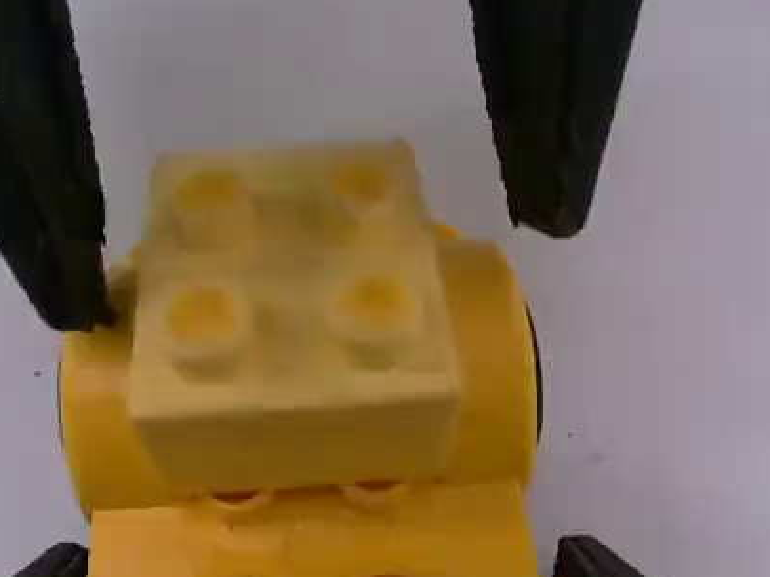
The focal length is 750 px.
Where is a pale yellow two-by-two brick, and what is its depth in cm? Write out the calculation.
Pixel: (296, 269)
Endpoints: (276, 149), (302, 485)
Size in the image = √((302 - 276)² + (485 - 149)²) = 337 px
True size ≈ 3.9 cm
Depth = focal length · true size / size in the image = 750 · 3.9 / 337 = 8.7 cm
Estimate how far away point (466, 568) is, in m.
0.084
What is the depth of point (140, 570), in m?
0.084
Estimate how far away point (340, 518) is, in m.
0.087
